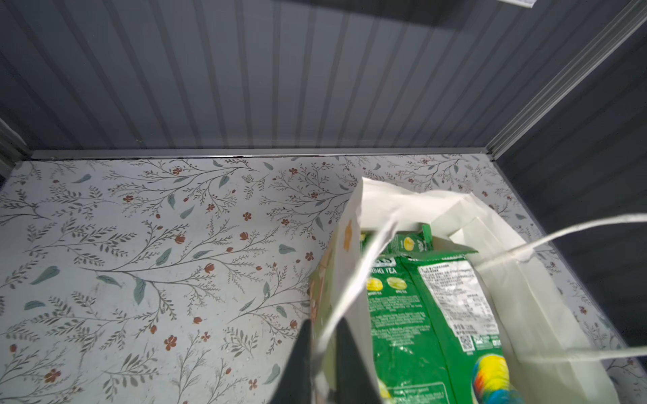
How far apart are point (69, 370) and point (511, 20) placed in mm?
878

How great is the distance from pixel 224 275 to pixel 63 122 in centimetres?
41.1

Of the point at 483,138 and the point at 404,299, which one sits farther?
the point at 483,138

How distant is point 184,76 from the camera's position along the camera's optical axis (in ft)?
1.32

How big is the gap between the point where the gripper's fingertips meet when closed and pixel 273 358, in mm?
300

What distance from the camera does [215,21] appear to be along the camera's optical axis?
0.35 meters

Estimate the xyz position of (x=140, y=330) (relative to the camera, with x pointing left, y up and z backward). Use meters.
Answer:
(0.261, -0.170, -0.321)

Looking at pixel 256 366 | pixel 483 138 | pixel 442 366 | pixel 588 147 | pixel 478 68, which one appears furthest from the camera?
pixel 483 138

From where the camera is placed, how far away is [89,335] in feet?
1.01

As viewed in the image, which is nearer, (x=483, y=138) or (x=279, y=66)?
(x=279, y=66)

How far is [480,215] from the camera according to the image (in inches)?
8.46

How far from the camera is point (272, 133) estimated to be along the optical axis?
21.38 inches

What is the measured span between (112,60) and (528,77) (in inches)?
34.16

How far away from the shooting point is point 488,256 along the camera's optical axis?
220 mm

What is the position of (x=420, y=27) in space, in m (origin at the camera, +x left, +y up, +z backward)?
(-0.176, 0.300, -0.415)

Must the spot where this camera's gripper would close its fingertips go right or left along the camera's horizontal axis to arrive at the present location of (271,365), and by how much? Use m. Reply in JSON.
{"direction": "left", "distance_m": 0.076}

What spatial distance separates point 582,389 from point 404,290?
0.13 m

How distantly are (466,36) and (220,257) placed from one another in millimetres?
608

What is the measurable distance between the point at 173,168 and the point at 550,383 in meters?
0.60

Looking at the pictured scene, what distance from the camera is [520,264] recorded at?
199 mm

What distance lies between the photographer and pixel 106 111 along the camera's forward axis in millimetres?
423

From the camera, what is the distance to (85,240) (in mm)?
366

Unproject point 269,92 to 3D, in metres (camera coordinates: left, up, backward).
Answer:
(0.110, 0.208, -0.459)

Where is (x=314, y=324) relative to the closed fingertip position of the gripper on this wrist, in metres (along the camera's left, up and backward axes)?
(0.007, -0.046, -0.099)

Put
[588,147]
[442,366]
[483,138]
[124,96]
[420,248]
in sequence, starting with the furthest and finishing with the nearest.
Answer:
[483,138], [588,147], [124,96], [420,248], [442,366]

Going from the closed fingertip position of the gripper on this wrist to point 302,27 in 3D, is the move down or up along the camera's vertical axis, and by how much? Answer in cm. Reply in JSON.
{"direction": "up", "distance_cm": 32.5}

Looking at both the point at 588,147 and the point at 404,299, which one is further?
the point at 588,147
